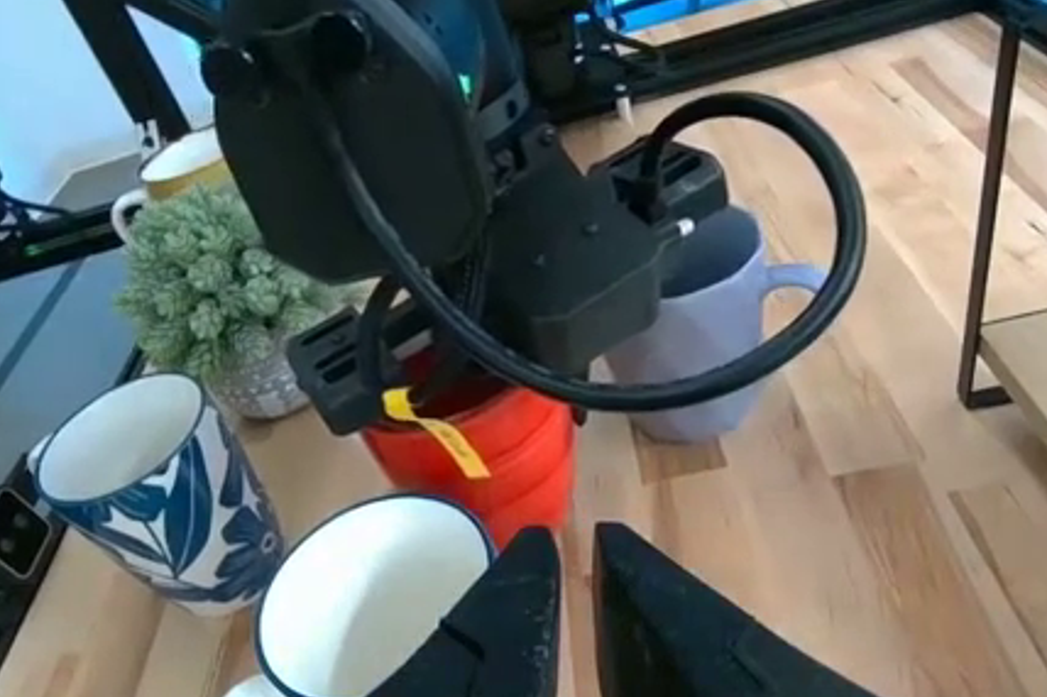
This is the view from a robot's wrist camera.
Q: real length of the blue-grey mug at x=160, y=505? A rough figure will do.
A: 5 in
Q: narrower than 6 in, the blue-grey mug at x=160, y=505? Reply YES or NO.
A: YES
